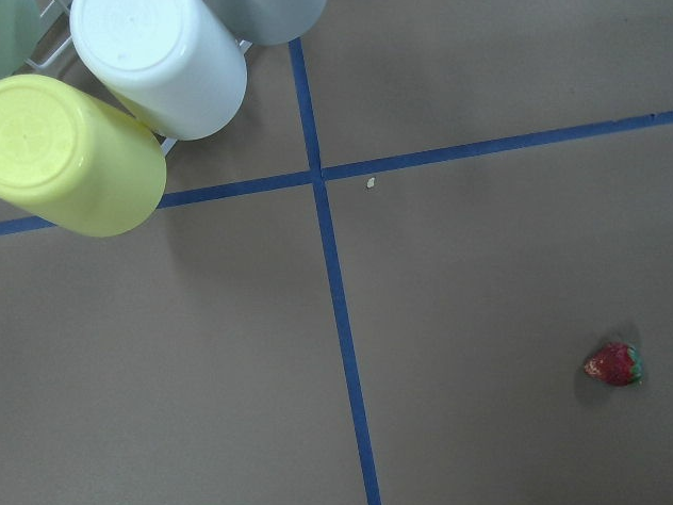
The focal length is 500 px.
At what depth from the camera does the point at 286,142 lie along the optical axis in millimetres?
373

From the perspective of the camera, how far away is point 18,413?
1.181 ft

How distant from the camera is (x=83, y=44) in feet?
0.708

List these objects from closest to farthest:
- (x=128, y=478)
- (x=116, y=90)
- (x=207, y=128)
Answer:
(x=116, y=90)
(x=207, y=128)
(x=128, y=478)

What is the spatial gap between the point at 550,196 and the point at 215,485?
0.331 meters

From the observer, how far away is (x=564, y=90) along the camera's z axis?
38.2 centimetres

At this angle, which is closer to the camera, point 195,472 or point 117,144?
point 117,144

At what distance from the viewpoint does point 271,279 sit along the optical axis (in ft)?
1.212

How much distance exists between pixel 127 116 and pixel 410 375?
0.258 meters

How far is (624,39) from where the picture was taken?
1.263 feet

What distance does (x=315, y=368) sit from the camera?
0.369 metres

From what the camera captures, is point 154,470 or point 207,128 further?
point 154,470

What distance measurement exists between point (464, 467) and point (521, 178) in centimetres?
22.2

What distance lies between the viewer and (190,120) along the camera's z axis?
26.9cm

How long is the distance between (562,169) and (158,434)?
36.3cm

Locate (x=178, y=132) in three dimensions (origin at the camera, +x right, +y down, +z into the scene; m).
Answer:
(-0.090, -0.068, 0.283)

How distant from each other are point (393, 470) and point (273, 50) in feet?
1.075

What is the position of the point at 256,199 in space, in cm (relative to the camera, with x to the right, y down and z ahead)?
(-6.0, -3.9, 37.1)

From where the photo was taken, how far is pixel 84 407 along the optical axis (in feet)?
1.186

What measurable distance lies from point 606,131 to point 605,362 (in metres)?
0.176

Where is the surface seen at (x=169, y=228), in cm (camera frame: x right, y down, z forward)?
(-12.4, -1.8, 36.8)

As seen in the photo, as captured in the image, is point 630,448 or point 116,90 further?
point 630,448

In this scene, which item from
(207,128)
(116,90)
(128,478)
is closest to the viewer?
(116,90)
